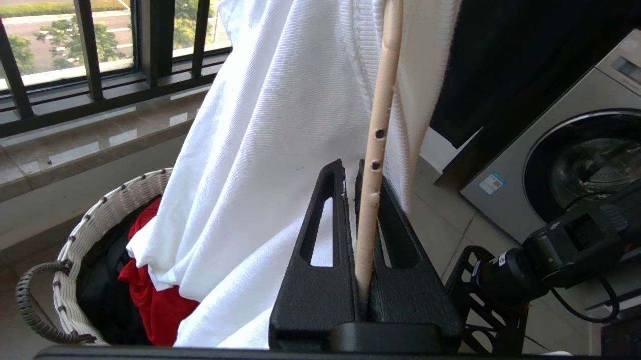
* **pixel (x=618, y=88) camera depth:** 1058 mm
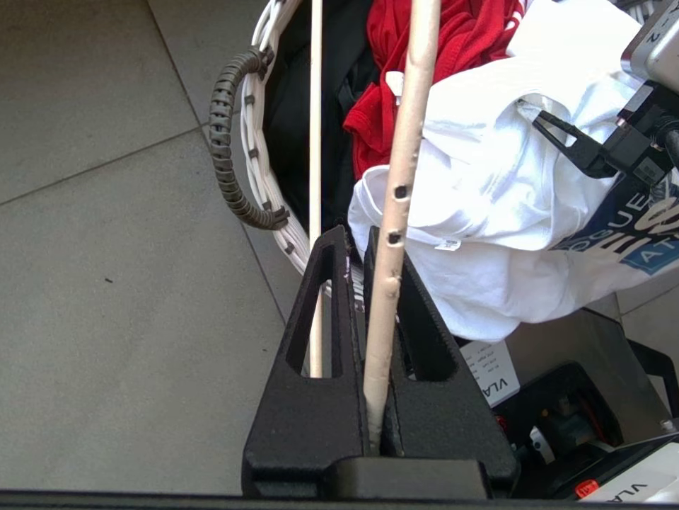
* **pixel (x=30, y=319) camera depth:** 610 mm
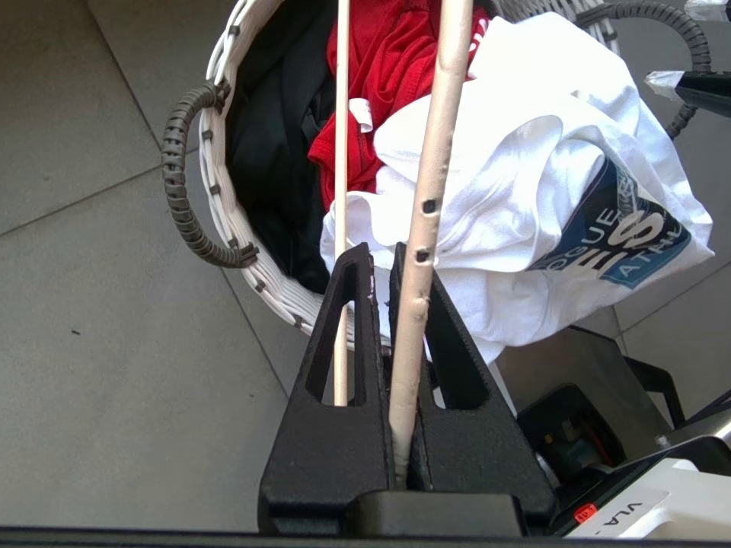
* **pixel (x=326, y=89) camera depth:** 381 mm
